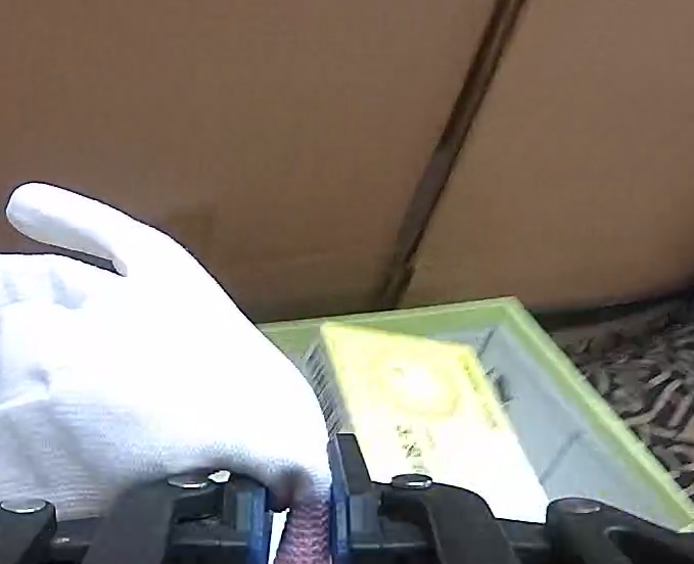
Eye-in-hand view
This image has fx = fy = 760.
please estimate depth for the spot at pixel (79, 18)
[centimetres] About 22.7 cm.
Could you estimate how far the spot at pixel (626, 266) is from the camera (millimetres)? 597 mm or so.
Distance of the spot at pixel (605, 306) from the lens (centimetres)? Around 61.8 cm.
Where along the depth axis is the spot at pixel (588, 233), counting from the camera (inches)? Maybe 20.7 in.
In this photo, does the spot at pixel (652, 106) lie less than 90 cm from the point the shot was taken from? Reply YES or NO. YES
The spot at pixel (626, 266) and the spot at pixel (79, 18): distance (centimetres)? That's roughly 49.0 cm.
